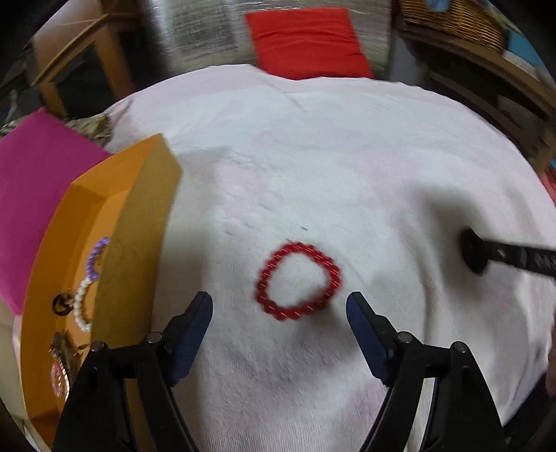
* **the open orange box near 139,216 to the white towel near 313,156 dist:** 19 cm
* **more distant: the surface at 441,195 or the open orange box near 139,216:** the surface at 441,195
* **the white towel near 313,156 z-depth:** 23 cm
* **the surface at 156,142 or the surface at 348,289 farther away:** the surface at 156,142
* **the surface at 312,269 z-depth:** 16 cm
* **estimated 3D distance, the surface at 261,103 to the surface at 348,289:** 36 cm
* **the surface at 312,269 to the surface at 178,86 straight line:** 53 cm
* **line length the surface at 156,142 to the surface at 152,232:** 10 cm
